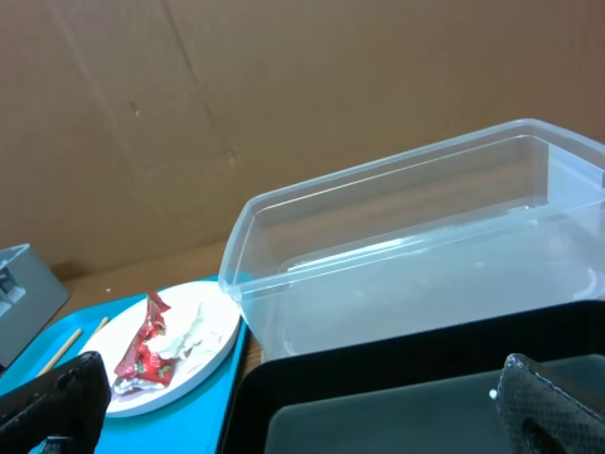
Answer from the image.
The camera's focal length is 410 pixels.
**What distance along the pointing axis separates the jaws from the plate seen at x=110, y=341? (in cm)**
roughly 29.3 centimeters

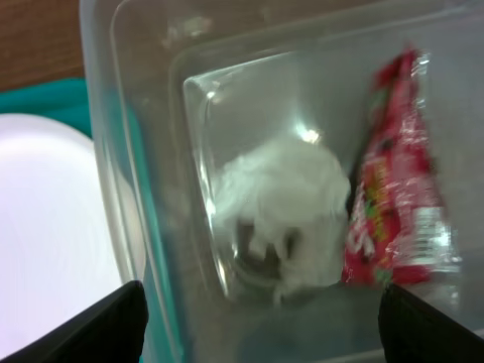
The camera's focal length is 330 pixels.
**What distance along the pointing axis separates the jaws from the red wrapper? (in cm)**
roughly 8.0 centimeters

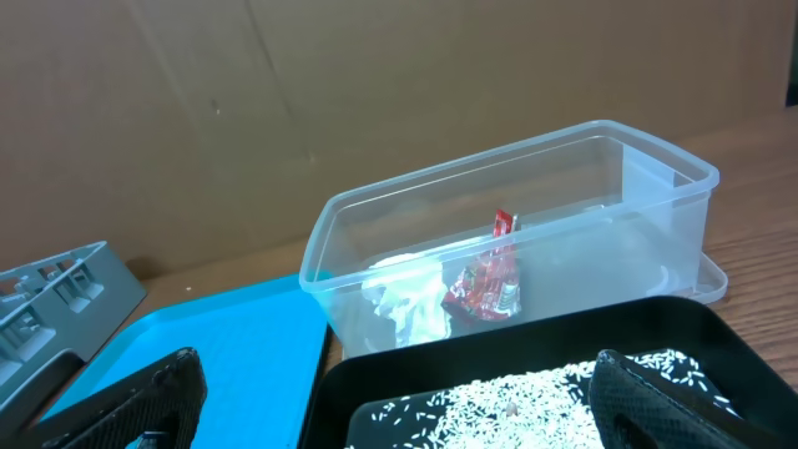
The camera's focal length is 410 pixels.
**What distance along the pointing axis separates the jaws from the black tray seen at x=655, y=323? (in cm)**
roughly 15.3 centimeters

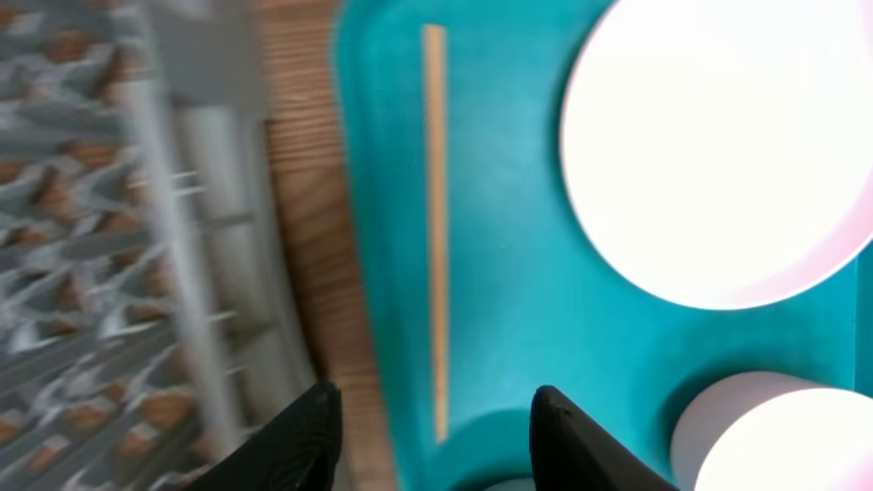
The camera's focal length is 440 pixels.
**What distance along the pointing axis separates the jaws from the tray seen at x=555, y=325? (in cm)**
roughly 14.8 centimeters

